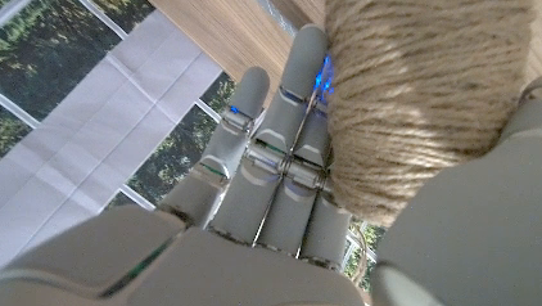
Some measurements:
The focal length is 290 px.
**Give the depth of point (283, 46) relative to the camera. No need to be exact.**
approximately 42 centimeters

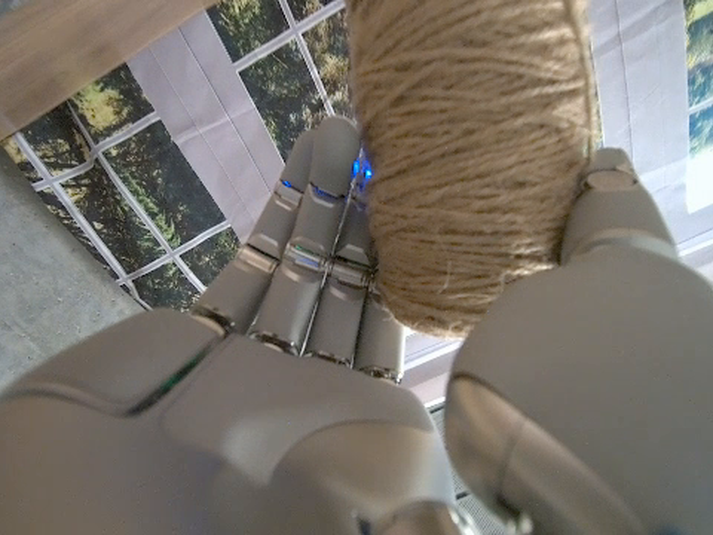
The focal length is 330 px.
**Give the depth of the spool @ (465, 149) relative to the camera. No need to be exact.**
approximately 8 centimeters

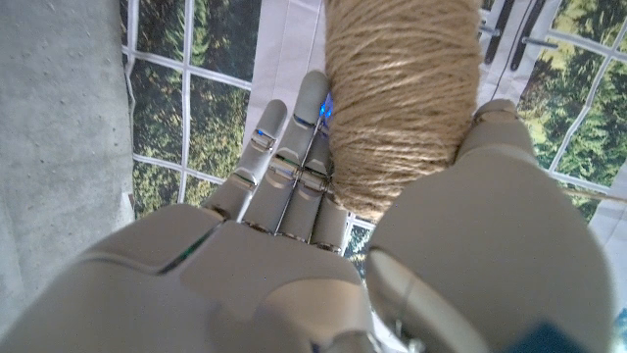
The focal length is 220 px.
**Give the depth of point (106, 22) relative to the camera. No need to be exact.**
approximately 43 centimeters

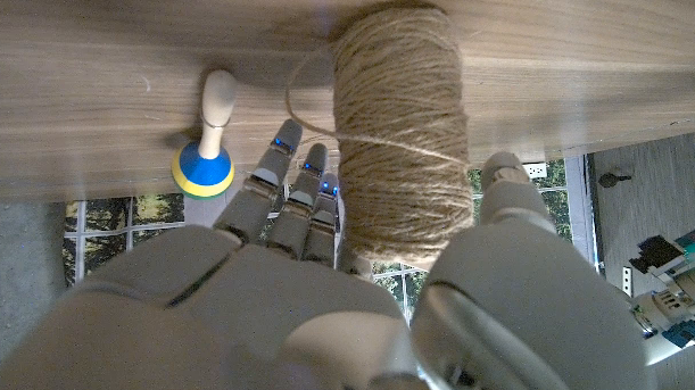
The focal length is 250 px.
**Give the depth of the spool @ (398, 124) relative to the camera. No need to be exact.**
approximately 11 centimeters

